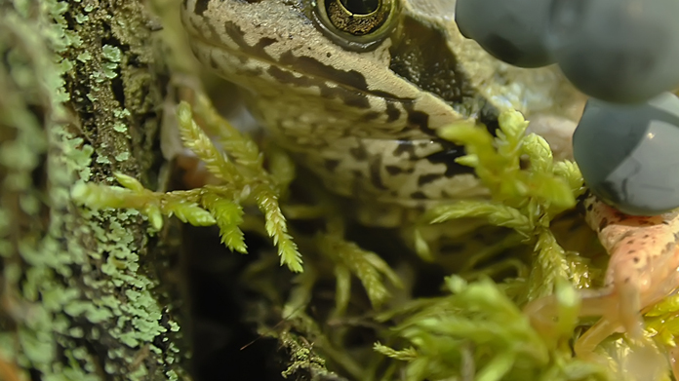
Question: i need the depth for the frog at x=404, y=88
(Unit: cm)
Answer: 6.7

Question: Tell me the distance between the blue berry cluster at x=598, y=55 and pixel x=671, y=65. (Unit: cm)
Answer: 0.4

Question: which of the moss sprig at x=213, y=197 and the blueberry at x=623, y=29 does the camera see from farther away
Answer: moss sprig

Question: Find the depth of pixel x=671, y=65. (Unit: cm)
Answer: 4.2

